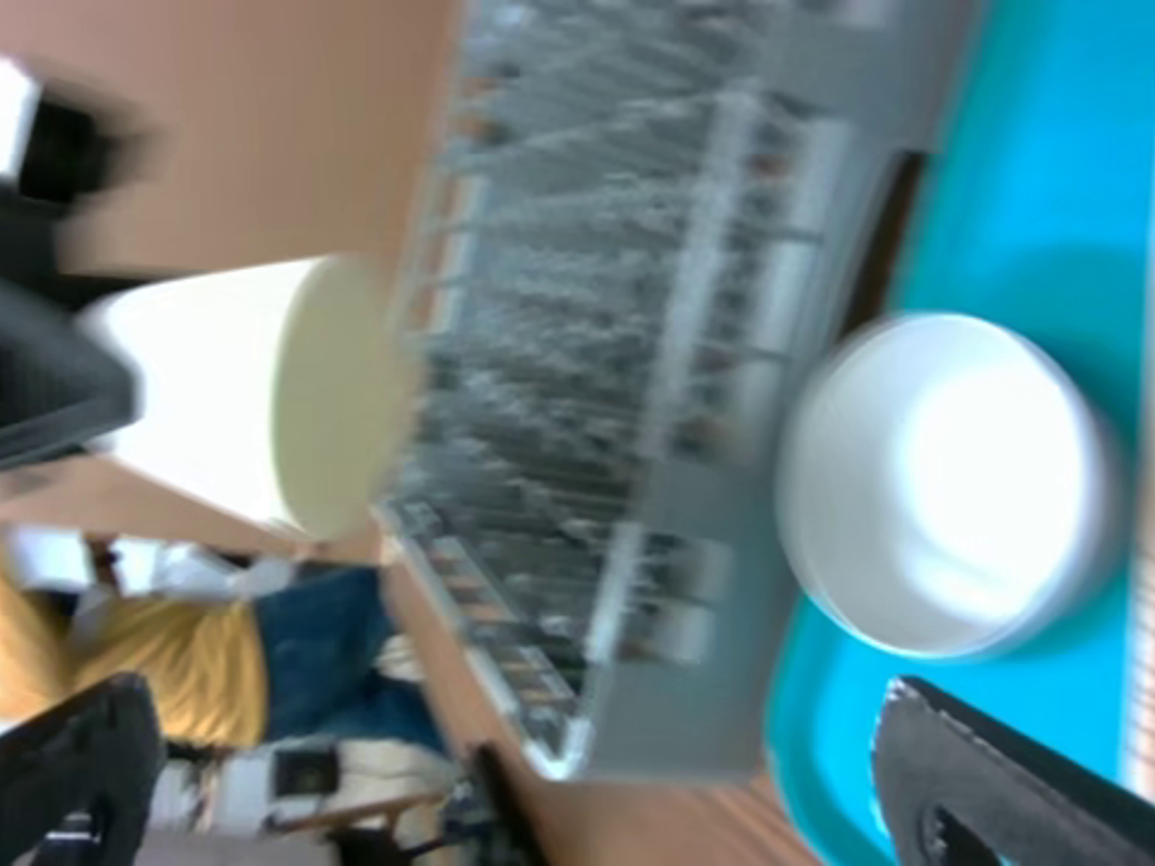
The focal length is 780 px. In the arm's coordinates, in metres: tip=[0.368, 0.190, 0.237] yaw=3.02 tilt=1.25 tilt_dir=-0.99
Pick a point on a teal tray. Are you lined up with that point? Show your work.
Teal tray: pixel (1035, 217)
Going straight down, the gripper lands: right of the image
Offset right in the image: about -0.037 m
Offset up in the image: about 0.185 m
Image right, in the arm's axes = (cos(yaw), sin(yaw)) = (cos(3.02), sin(3.02)) = (-0.993, 0.121)
Image up, in the arm's axes = (-sin(yaw), cos(yaw)) = (-0.121, -0.993)
Move = offset right * image right + offset up * image up = -0.037 * (-0.993, 0.121) + 0.185 * (-0.121, -0.993) = (0.014, -0.188) m
New position = tip + move = (0.368, 0.190) + (0.014, -0.188) = (0.382, 0.002) m
Length of the move = sqrt(0.014^2 + (-0.188)^2) = 0.189 m
Lined up (within 0.02 m)? 0.189 >= 0.02, so no
